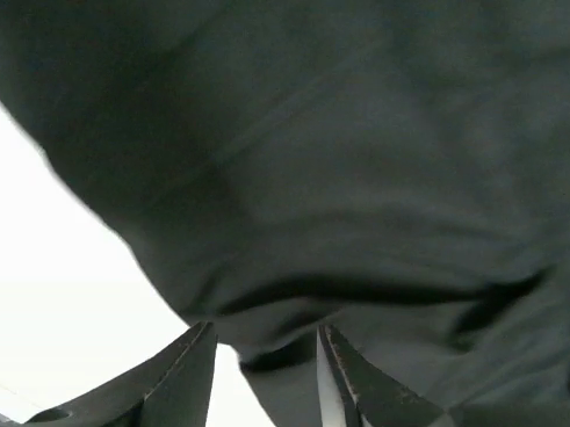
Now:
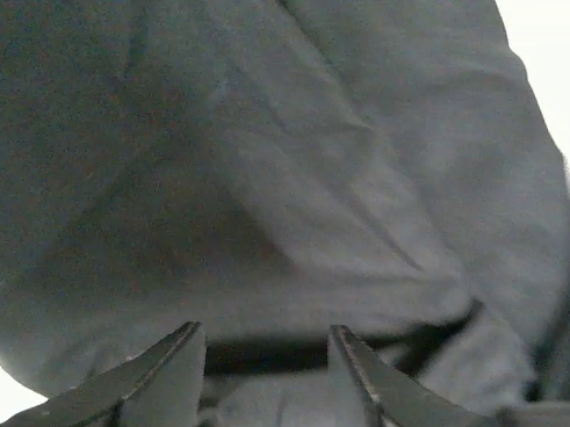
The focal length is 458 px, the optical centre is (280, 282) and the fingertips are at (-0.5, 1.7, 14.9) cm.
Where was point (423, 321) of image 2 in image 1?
[494, 281]
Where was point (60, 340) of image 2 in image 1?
[189, 252]
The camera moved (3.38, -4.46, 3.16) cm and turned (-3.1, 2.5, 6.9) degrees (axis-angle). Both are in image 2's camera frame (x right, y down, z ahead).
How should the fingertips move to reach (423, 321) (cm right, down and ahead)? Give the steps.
Same point in image 1: (494, 281)
Lens distortion: small
Without the rotation = (494, 281) rotated by (3.1, -2.5, -6.9) degrees = (468, 232)
Shift in y = 232 - 321 = -89 px
Pixels from centre = 232 - 282 = -50 px
Depth = (focal length · move down - pixels from centre · move ahead) / shift = (458 · (-4.46) - (-50) · 3.16) / (-89) = (-2042.68 - (-158)) / (-89) = -1884.68 / (-89) = 21.2 cm
Right of the camera = (x - centre x) · depth / focal length = (423 - 280) · 21.2 / 458 = 6.6 cm
Down from the camera = (y - centre y) · depth / focal length = (321 - 282) · 21.2 / 458 = 1.8 cm
From the fingertips = (right, down, depth) - fingertips = (6.6, 1.8, 21.2) - (-0.5, 1.7, 14.9) = (7.1, 0.1, 6.3) cm
Is that point where the fingertips would close? no
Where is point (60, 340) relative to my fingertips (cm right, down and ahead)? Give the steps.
Same point in image 1: (189, 252)
Lens distortion: small
Without the rotation = (189, 252) rotated by (3.1, -2.5, -6.9) degrees = (163, 239)
Shift in x = 163 - 60 = 103 px
Pixels from centre = 163 - 280 = -117 px
Depth = (focal length · move right - pixels from centre · move ahead) / shift = (458 · 3.38 - (-117) · 3.16) / 103 = (1548.04 - (-369.72)) / 103 = 1917.76 / 103 = 18.6 cm
Right of the camera = (x - centre x) · depth / focal length = (60 - 280) · 18.6 / 458 = -8.9 cm
Down from the camera = (y - centre y) · depth / focal length = (340 - 282) · 18.6 / 458 = 2.4 cm
From the fingertips = (right, down, depth) - fingertips = (-8.9, 2.4, 18.6) - (-0.5, 1.7, 14.9) = (-8.4, 0.7, 3.7) cm
Is that point where the fingertips would close? no
